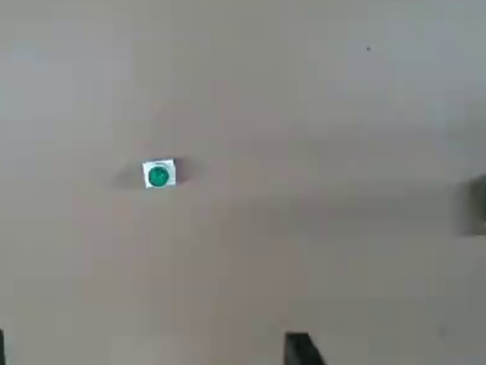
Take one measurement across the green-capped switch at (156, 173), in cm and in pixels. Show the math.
Physical size ≈ 3.7 cm
Endpoints: (143, 175), (174, 172)
Size in pixels = √((174 - 143)² + (175 - 172)²) = 31 px
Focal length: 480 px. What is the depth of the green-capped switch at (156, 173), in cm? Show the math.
Depth = focal length · physical size / size in pixels = 480 · 3.7 / 31 = 57.3 cm
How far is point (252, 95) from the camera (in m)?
0.602
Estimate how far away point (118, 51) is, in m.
0.596
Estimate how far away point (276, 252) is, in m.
0.630
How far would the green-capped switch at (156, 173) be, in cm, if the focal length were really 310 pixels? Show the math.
Depth = focal length · physical size / size in pixels = 310 · 3.7 / 31 = 37.0 cm
